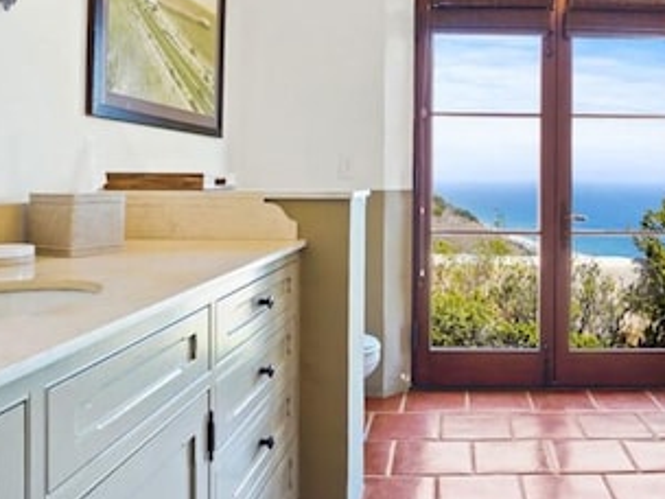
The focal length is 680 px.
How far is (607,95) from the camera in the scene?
11.4 feet

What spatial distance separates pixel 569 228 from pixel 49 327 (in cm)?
306

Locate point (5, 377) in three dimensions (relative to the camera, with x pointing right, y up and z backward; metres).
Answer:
(-0.34, -0.13, -0.84)

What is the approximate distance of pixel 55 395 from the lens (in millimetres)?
993

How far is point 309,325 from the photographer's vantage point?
225cm

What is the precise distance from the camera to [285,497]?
2.19 meters

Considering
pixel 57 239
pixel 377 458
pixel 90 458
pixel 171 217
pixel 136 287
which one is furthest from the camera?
pixel 377 458

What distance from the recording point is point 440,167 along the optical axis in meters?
3.69

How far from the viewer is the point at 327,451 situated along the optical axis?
7.54 ft

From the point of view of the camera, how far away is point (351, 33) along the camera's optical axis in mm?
3536

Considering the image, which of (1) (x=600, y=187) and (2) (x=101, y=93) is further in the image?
(1) (x=600, y=187)

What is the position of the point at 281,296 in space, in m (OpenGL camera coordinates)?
(-0.13, -0.13, -2.05)

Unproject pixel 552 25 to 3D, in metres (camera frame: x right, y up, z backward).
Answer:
(1.19, 1.22, -3.49)

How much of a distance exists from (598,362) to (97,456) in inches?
123

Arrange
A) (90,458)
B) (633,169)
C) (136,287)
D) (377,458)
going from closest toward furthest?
(90,458) < (136,287) < (377,458) < (633,169)

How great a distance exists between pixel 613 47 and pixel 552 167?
75 cm

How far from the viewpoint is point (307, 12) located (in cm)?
357

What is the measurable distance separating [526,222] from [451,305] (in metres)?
0.62

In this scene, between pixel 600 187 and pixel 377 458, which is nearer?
pixel 377 458

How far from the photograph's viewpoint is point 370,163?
357 cm

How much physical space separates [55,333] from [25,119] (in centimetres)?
114

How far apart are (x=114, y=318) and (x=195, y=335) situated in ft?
1.23
